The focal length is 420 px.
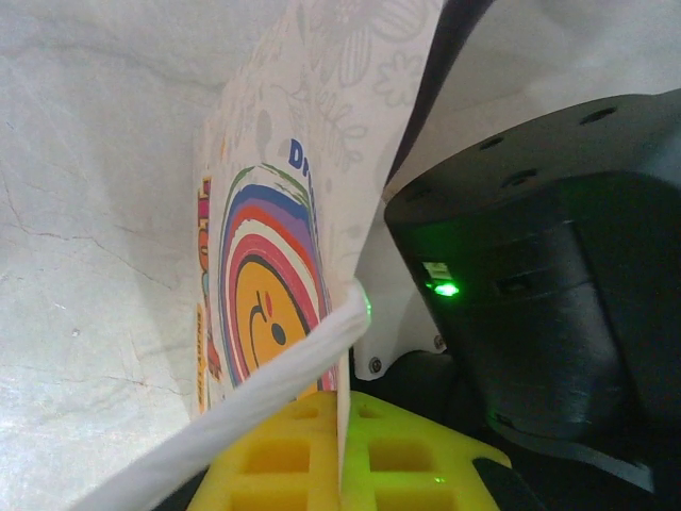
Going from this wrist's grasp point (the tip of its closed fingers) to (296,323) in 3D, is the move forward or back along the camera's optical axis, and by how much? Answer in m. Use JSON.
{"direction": "forward", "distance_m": 0.034}

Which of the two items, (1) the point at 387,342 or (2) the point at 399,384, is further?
(1) the point at 387,342

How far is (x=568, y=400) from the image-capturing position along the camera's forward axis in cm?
7.6

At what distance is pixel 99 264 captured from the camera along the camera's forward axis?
26.7cm

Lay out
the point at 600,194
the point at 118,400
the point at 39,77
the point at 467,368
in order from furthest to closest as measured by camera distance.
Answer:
1. the point at 118,400
2. the point at 39,77
3. the point at 467,368
4. the point at 600,194

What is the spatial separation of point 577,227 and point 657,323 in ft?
0.06

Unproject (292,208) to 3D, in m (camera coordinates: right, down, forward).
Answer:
(-0.012, -0.014, 0.121)

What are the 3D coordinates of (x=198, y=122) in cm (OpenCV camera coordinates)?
(-9.5, -9.3, 29.0)

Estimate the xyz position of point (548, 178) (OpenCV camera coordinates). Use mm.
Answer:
(35, -13, 67)

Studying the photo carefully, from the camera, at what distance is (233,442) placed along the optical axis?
6.8 centimetres

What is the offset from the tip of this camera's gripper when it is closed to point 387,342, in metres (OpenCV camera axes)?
(0.022, 0.002, 0.087)

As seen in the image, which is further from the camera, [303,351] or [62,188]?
[62,188]

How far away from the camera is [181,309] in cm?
29.3

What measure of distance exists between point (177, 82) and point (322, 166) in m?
0.24

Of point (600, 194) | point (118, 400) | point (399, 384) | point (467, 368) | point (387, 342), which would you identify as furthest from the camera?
point (118, 400)

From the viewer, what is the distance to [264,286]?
145mm

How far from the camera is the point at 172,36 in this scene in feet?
0.91

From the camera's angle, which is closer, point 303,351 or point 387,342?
point 303,351

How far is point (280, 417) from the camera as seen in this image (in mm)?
76

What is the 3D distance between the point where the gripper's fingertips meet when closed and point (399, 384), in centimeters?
7.1

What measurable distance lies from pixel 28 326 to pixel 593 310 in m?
0.29

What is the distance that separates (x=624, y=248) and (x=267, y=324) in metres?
0.11

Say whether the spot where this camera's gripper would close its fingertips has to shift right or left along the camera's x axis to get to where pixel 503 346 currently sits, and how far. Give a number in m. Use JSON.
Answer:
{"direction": "right", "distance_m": 0.031}

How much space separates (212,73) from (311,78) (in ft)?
0.75

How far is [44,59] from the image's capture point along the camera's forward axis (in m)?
0.25

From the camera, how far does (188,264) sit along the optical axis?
0.29m

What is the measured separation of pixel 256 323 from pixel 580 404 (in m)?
0.11
